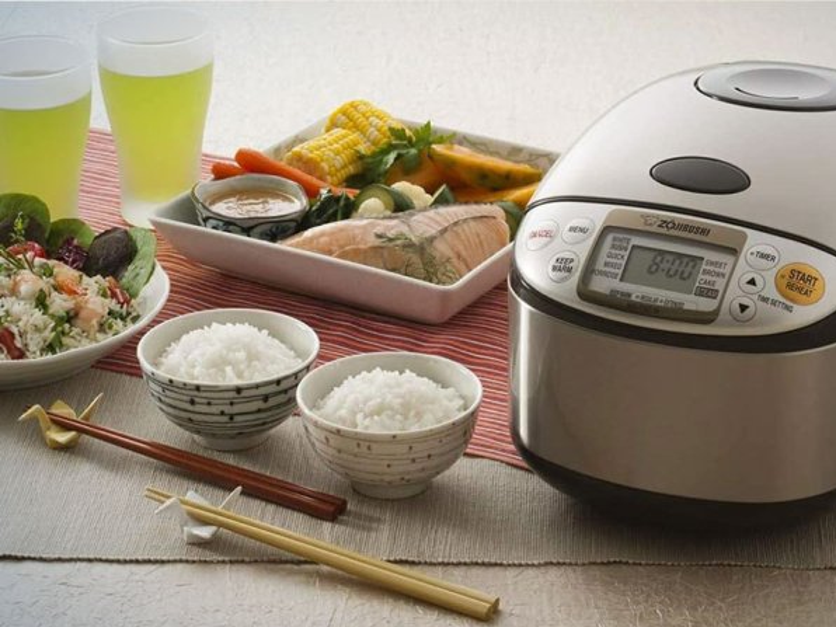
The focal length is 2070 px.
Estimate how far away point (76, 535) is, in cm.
128.2
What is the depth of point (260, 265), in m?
1.580
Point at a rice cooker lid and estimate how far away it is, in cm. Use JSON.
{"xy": [781, 159], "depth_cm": 122.4}
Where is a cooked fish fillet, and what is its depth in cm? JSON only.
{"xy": [414, 241], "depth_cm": 154.8}
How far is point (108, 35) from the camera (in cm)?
170.5
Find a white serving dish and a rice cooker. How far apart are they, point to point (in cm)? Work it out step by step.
White serving dish: pixel (331, 268), depth ≈ 153.8 cm
Rice cooker: pixel (744, 293), depth ≈ 117.8 cm
Offset across the image ≈ 26.6 cm
Depth offset = 153.8 - 117.8 = 36.0 cm
Straight-line distance = √(offset across the image² + depth offset²) = √(26.6² + 36.0²) = 44.8 cm
